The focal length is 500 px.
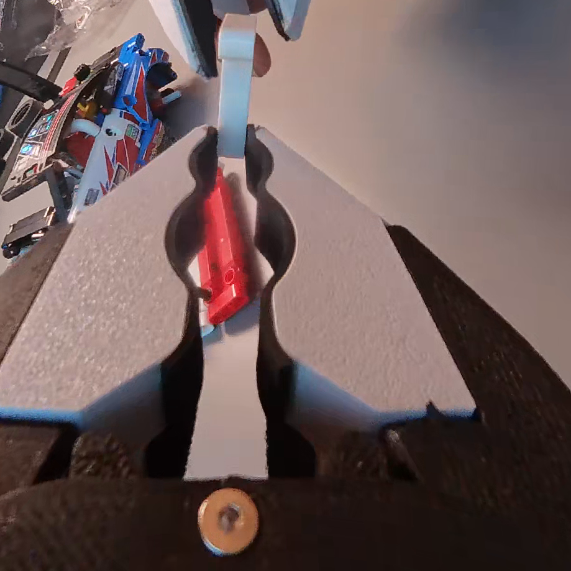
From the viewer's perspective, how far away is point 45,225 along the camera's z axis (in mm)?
272

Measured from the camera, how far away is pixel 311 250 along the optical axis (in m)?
0.092

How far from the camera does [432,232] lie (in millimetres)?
196

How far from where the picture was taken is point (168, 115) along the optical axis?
350 millimetres
